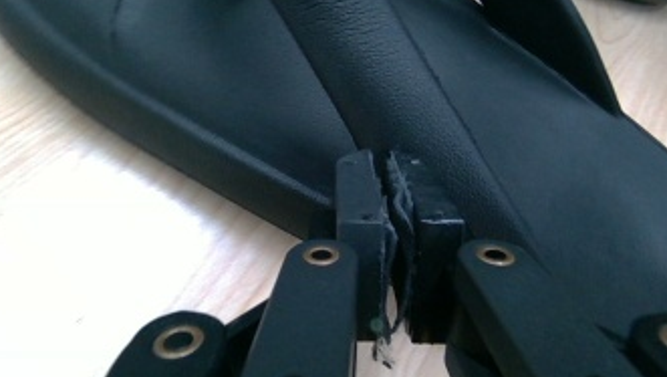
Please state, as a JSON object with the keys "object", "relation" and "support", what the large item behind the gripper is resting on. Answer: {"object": "large black leather-like item", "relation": "on", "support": "light wood-grain surface"}
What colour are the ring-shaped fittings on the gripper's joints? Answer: Brass or bronze
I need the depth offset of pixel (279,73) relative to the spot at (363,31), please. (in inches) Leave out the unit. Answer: 1.8
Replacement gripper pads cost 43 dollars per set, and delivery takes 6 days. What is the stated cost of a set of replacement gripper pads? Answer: 43 dollars
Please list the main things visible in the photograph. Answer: Gripper jaws, a smooth dark leather-like item, a pale wood-grain surface
